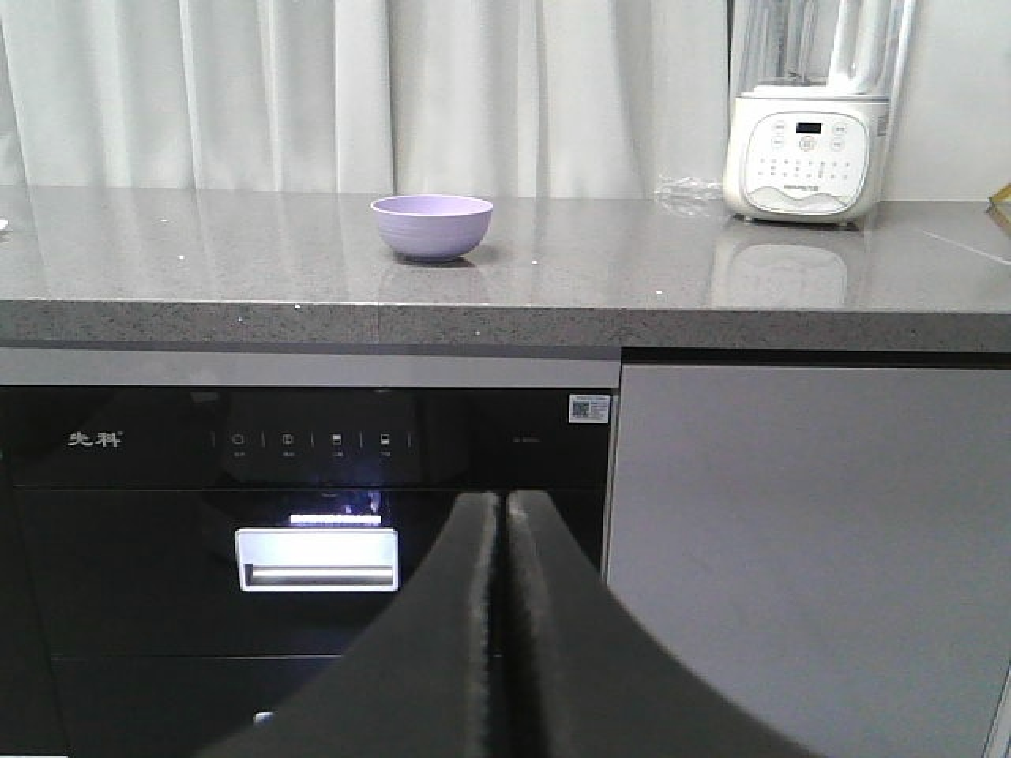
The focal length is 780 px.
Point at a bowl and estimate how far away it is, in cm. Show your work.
Location: (430, 228)
Edge pixels: (378, 227), (487, 227)
Size in pixels = 487 - 378 = 109 px
Physical size ≈ 11.5 cm
Depth = focal length × physical size / size in pixels = 780 × 11.5 / 109 = 82.3 cm
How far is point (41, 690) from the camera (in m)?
0.860
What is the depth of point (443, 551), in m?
0.096
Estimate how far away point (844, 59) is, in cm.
102.9
